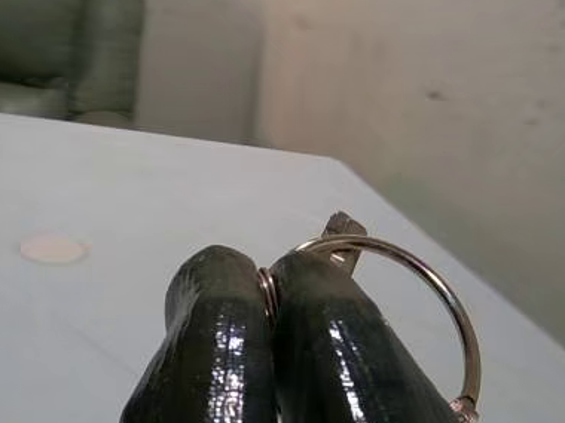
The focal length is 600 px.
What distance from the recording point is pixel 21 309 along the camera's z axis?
33.5 cm

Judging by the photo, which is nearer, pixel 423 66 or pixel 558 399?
pixel 558 399

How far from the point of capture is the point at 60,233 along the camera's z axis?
1.450 ft

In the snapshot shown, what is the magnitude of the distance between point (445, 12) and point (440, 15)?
1.0cm

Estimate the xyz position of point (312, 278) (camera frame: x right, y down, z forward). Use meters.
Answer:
(0.004, 0.009, 0.085)

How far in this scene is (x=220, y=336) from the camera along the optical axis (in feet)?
0.225

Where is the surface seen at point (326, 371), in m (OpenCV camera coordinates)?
(0.005, 0.018, 0.068)

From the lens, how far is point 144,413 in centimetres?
6.2

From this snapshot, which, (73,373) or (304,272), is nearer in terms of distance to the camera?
(304,272)

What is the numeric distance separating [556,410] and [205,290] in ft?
1.155

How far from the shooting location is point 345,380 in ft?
0.216

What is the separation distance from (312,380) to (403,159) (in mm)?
941

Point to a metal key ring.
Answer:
(411, 288)

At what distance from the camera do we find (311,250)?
114mm

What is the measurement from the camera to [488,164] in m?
0.840

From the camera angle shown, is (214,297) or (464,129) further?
(464,129)

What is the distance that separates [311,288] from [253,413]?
0.023 m

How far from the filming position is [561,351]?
0.441 metres
